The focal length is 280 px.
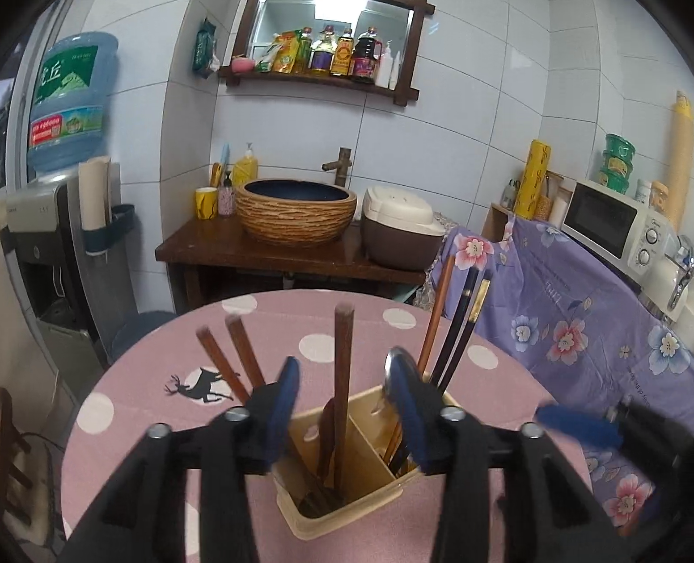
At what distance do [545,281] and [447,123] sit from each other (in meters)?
0.750

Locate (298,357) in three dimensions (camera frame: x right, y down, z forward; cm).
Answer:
(-7.6, 11.7, 40.7)

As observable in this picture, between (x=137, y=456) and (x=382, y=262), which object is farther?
(x=382, y=262)

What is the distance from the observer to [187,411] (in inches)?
10.95

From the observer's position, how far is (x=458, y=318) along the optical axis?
196 mm

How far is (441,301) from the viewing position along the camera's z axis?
0.211 metres

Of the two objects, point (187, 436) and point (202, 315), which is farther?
point (202, 315)

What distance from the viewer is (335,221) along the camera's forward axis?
752mm

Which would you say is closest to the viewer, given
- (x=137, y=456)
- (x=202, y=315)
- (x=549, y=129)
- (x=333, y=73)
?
(x=137, y=456)

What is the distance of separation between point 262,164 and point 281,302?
71.6cm

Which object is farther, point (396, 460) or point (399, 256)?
point (399, 256)

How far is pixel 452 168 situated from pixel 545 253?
540 millimetres

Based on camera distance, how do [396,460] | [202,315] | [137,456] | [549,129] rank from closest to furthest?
[137,456] → [396,460] → [202,315] → [549,129]

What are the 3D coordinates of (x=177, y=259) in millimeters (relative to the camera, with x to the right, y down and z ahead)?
(-471, -65, 660)

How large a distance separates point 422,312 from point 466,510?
1.842 feet

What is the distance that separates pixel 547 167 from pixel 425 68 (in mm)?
696

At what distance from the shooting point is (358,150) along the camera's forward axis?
1.009 meters

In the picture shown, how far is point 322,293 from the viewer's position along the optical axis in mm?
581

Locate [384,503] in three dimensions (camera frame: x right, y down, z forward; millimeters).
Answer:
(41, 237, 220)

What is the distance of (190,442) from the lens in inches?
2.62

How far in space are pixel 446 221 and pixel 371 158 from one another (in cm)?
39.4

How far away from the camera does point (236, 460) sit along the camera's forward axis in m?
0.058

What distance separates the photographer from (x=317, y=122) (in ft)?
3.066
